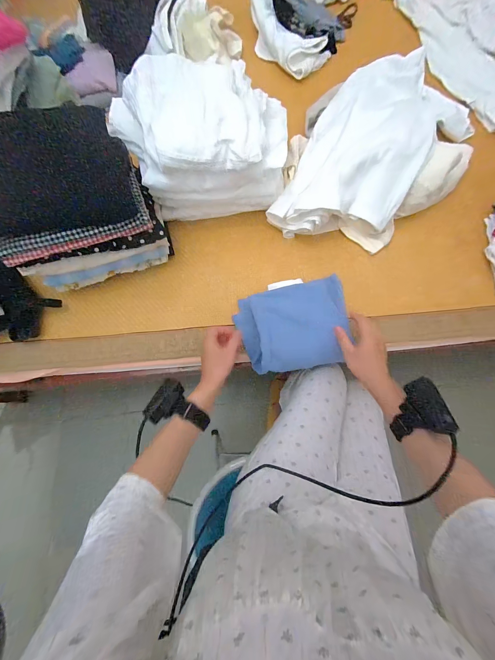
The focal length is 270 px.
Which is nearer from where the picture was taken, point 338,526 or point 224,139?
point 338,526

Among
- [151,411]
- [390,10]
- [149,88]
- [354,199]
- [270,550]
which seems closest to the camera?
[270,550]

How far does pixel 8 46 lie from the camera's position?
474 millimetres

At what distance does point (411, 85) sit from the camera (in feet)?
2.049

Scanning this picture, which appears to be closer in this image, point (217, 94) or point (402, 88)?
point (217, 94)

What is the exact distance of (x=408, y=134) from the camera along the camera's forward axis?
1.802 feet

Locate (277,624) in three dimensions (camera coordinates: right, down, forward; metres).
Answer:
(0.020, 0.199, 0.180)

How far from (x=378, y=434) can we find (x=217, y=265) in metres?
0.478

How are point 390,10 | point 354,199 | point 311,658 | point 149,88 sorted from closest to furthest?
point 311,658, point 149,88, point 354,199, point 390,10

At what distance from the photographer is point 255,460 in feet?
1.615

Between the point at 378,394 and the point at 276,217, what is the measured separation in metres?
0.409

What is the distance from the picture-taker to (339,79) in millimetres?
739

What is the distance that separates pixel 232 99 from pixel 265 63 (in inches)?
18.50

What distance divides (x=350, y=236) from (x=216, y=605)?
2.115ft

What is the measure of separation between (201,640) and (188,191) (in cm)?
61.1

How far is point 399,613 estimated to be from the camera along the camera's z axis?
19.6 centimetres

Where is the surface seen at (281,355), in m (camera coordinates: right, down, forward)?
(0.065, 0.049, 0.508)

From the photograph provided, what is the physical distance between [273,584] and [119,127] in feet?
2.345

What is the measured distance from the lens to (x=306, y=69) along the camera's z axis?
28.59 inches

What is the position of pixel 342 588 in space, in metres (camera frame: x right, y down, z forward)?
(0.084, 0.228, 0.236)

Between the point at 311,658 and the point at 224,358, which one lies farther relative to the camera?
the point at 224,358

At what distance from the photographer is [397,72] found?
0.626 metres

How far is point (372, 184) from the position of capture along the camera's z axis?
551 mm
